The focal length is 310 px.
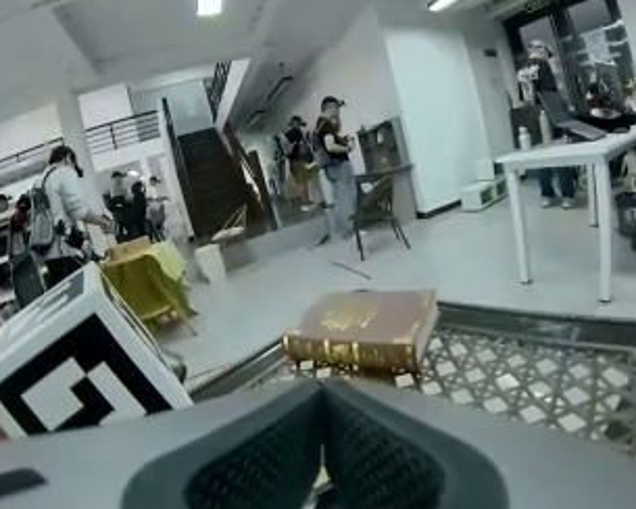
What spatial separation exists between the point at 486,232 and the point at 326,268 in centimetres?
155.2

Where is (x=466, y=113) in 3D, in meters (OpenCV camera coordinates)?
(2.027, -1.891, 3.789)

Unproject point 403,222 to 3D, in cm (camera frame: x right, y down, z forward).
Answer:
(109.9, -40.7, 394.2)

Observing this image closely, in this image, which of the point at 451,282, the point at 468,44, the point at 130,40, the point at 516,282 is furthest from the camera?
the point at 468,44

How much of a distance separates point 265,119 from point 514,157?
4.883m

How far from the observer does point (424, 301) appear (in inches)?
18.86

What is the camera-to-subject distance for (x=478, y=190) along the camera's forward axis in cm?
338.0

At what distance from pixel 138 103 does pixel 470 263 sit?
5675 millimetres

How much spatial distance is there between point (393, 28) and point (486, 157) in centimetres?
219.3

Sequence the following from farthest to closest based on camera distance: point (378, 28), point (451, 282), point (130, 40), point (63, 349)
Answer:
1. point (378, 28)
2. point (130, 40)
3. point (451, 282)
4. point (63, 349)

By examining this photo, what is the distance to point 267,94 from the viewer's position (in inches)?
209.13

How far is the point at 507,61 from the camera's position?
4.034 metres

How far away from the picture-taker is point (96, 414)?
0.098m

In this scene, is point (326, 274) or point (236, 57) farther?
point (236, 57)

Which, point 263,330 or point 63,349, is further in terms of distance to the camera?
point 263,330

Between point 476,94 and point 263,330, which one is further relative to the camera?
point 476,94

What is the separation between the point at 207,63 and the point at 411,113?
2.637 m

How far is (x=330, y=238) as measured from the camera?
13.257ft

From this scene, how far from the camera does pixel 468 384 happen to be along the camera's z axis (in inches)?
14.41

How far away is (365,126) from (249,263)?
245.0cm

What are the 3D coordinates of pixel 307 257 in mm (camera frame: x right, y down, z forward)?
(-117, 37, 3574)

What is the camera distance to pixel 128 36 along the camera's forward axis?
8.488ft

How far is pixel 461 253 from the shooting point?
2439 millimetres
